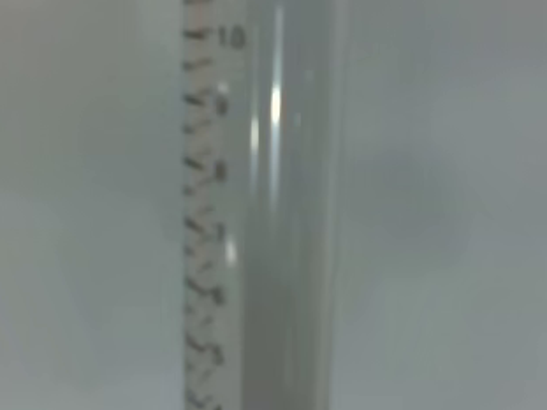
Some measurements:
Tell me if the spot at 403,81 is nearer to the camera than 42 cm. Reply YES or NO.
YES.
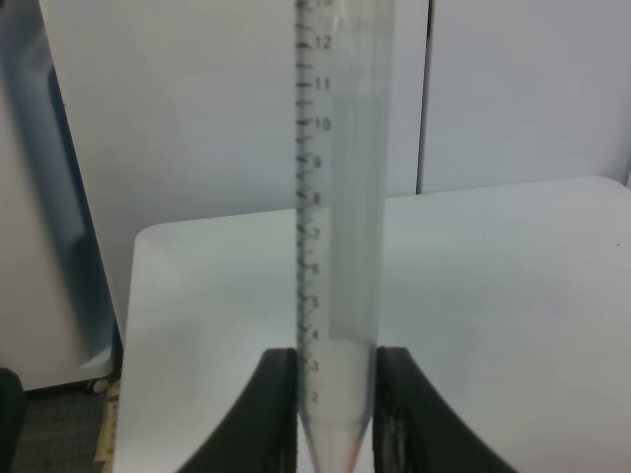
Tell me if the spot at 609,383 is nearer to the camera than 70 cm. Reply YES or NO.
YES.
